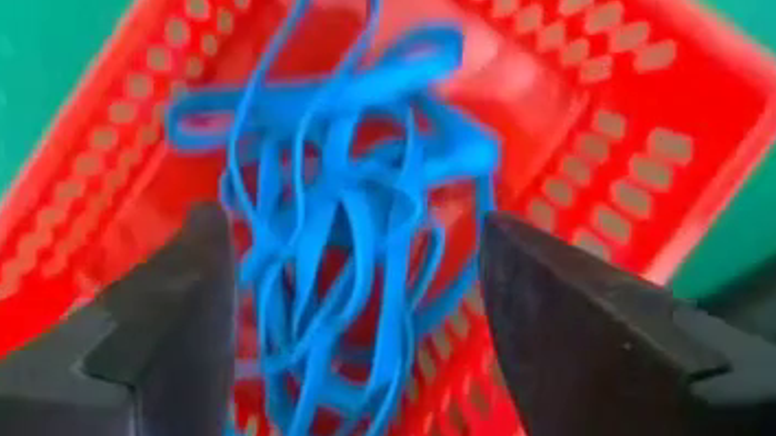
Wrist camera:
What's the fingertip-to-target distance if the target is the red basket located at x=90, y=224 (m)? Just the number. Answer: 0.095
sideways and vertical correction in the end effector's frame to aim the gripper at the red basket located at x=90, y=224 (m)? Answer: left: 0.063, down: 0.033
